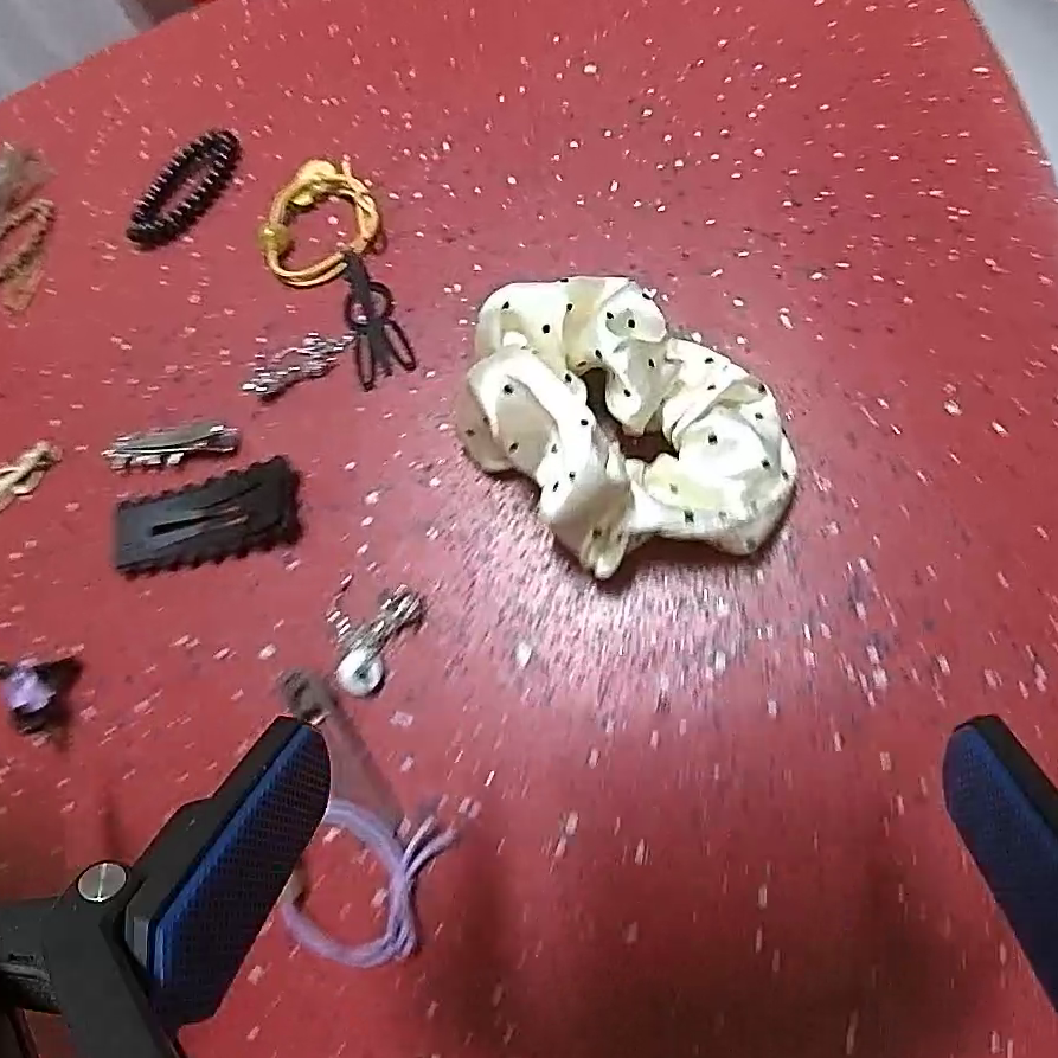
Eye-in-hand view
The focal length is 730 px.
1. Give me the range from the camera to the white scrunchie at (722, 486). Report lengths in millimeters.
Looking through the camera, the white scrunchie at (722, 486) is about 196 millimeters away.
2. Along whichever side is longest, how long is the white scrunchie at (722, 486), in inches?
The true length of the white scrunchie at (722, 486), not its pixel size, is 4.0 inches.
